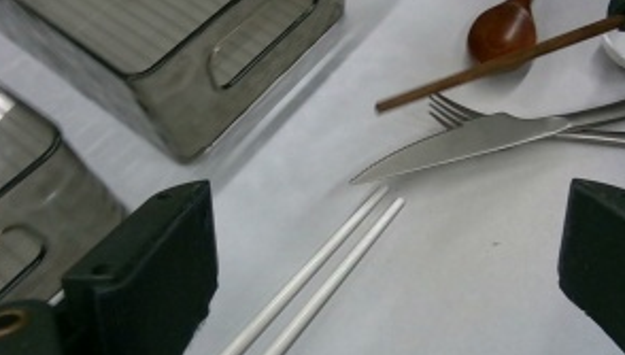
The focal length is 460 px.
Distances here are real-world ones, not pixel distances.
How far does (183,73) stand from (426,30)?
0.167 m

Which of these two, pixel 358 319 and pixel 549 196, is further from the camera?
pixel 549 196

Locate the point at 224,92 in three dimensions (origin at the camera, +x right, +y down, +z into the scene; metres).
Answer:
(-0.045, -0.044, 0.243)

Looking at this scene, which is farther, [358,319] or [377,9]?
[377,9]

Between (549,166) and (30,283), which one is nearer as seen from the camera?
(30,283)

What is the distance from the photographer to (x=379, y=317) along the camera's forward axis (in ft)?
0.714

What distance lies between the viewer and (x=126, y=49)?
296mm

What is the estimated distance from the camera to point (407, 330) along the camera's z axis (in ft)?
0.703

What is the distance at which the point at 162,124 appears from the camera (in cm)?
22.5

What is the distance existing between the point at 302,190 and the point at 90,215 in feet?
0.331

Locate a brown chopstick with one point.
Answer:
(498, 66)

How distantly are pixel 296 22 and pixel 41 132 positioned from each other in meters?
0.156

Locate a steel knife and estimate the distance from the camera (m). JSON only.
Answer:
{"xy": [466, 143], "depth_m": 0.238}

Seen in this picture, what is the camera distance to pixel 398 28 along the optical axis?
11.79 inches

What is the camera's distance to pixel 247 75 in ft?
0.821

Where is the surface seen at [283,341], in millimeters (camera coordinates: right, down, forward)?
(-13, 75, 215)

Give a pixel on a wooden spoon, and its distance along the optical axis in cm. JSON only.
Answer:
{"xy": [509, 22], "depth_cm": 27.3}

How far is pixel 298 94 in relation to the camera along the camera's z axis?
0.913 feet

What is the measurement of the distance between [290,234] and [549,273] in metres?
0.132

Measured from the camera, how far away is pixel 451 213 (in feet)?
0.784
